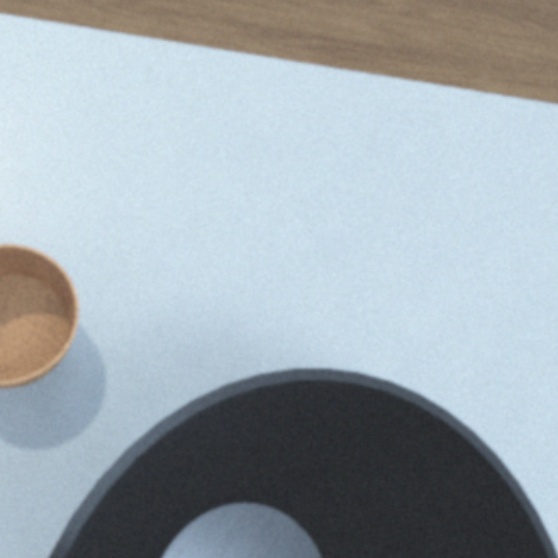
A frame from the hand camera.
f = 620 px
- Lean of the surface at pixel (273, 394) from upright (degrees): 16°
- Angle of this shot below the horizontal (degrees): 66°
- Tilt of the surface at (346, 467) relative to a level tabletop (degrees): 61°
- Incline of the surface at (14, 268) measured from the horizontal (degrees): 85°
